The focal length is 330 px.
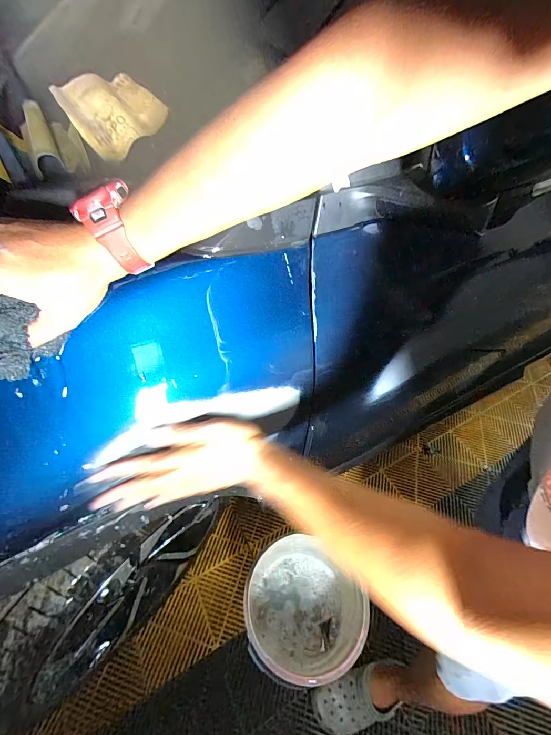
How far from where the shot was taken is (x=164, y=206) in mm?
271

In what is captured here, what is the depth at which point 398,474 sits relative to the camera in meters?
1.38

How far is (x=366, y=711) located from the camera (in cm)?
85.5

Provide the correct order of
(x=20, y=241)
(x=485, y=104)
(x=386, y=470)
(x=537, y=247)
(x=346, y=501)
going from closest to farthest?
(x=485, y=104)
(x=20, y=241)
(x=346, y=501)
(x=537, y=247)
(x=386, y=470)

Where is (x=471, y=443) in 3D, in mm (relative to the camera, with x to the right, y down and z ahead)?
(870, 339, 1445)

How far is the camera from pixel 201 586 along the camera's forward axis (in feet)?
3.50

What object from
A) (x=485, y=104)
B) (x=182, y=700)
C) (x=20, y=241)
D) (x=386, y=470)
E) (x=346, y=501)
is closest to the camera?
(x=485, y=104)

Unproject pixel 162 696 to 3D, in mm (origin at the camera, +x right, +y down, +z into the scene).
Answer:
(-310, 905, 896)

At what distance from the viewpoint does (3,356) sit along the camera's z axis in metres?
0.27

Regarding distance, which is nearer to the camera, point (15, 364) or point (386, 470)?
point (15, 364)

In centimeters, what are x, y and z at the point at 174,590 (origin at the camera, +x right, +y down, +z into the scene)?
(-32.4, 71.7, 104.8)

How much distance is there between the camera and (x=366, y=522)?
0.29 meters

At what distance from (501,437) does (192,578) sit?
1395mm

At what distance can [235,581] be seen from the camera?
1.09m

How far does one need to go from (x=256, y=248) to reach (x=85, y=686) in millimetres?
1181

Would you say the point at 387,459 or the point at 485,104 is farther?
the point at 387,459

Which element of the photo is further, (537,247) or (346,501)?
(537,247)

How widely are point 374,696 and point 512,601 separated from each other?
3.308 feet

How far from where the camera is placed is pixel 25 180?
400 millimetres

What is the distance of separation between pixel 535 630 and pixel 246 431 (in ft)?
0.96

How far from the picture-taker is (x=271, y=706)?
3.008ft

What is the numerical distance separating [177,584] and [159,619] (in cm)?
9.9

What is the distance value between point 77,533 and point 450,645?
40.8cm
